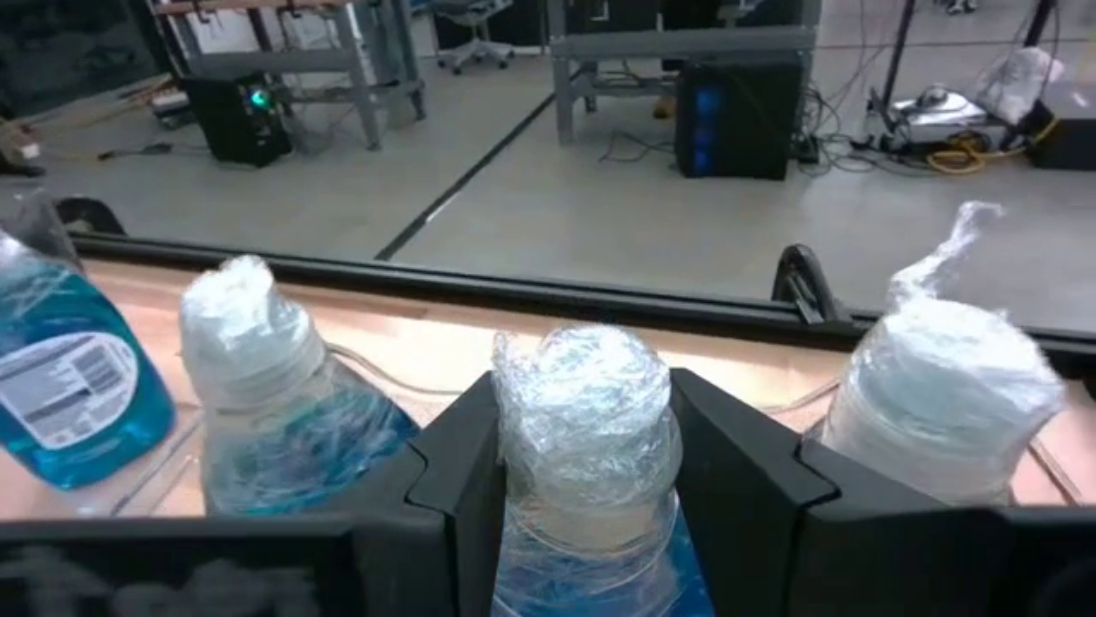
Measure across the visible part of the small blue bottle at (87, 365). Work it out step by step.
Real size ≈ 11.2 cm
Edge pixels: (87, 280), (87, 484)
Apparent size = 484 - 280 = 204 px
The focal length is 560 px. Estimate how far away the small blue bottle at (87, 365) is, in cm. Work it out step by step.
Distance = focal length × real size / apparent size = 560 × 11.2 / 204 = 30.7 cm
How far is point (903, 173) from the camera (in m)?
2.388
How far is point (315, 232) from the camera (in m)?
2.409
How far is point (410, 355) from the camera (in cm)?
36.6
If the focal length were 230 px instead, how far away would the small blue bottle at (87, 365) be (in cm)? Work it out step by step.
Distance = focal length × real size / apparent size = 230 × 11.2 / 204 = 12.6 cm
